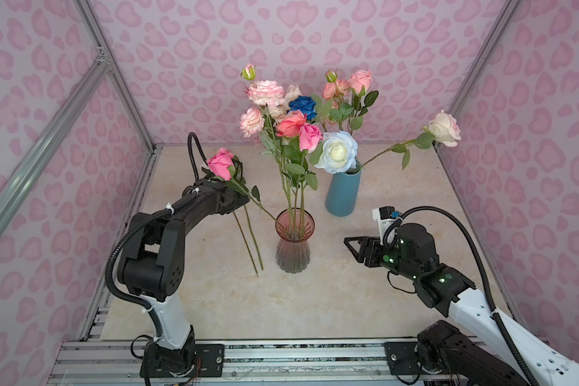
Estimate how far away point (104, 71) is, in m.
0.899
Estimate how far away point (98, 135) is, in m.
0.943
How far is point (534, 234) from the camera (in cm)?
82.0
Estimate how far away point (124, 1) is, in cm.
85.2
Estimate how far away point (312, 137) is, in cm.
58.9
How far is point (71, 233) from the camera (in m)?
0.826
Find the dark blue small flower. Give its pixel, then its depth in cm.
(305, 104), 68.7 cm
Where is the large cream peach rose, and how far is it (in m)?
(293, 92), 0.748 m
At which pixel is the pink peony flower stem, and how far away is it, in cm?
(263, 95), 60.6 cm
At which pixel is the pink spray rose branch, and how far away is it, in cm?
(348, 107), 78.7 cm
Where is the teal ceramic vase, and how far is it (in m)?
(342, 195), 0.988 m
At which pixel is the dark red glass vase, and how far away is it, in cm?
(294, 226), 79.8 cm
